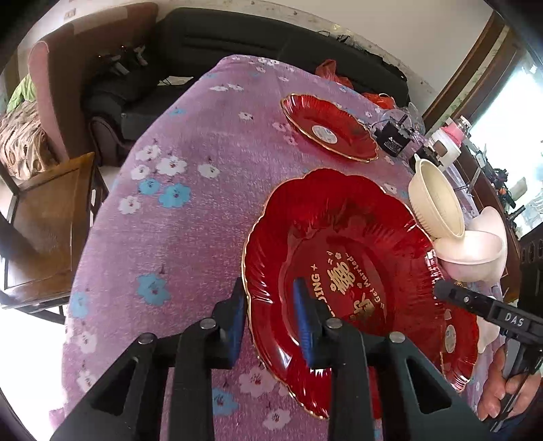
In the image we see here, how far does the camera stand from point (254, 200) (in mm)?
183

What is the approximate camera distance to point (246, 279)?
4.53 inches

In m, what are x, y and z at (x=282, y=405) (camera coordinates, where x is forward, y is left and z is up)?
(0.106, -0.008, -0.123)

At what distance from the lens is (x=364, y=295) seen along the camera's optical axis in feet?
0.529

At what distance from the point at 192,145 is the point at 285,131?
0.425 feet

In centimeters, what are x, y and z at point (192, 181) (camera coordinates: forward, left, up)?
(16.6, 6.7, 4.0)

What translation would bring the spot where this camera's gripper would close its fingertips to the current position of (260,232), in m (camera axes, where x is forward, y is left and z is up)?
(0.002, 0.006, 0.032)

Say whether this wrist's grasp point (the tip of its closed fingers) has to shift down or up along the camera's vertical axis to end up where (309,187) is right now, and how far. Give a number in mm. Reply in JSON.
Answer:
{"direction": "up", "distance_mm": 66}

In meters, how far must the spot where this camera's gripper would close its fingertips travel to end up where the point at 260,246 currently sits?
0.024

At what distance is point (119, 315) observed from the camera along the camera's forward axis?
0.101 meters

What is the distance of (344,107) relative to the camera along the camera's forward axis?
0.384 m

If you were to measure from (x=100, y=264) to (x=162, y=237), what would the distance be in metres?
0.054

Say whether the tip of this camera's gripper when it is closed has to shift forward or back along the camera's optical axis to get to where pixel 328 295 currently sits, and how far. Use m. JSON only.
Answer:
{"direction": "forward", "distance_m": 0.021}

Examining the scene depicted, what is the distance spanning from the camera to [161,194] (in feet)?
0.493

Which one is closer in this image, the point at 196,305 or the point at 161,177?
the point at 196,305

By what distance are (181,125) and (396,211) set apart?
9.33 inches

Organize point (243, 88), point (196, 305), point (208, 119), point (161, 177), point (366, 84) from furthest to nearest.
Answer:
point (366, 84), point (243, 88), point (208, 119), point (161, 177), point (196, 305)

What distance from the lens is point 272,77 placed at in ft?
1.173

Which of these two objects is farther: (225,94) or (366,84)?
(366,84)

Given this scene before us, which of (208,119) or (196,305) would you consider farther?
(208,119)

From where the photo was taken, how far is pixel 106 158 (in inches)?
34.69

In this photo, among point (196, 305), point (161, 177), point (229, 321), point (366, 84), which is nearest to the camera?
point (229, 321)

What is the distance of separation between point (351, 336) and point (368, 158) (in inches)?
10.19

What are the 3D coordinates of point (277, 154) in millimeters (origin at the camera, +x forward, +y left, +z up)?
(224, -7, 84)

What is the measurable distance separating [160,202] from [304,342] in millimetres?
141

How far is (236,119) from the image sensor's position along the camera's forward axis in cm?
23.5

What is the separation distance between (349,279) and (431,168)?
0.285m
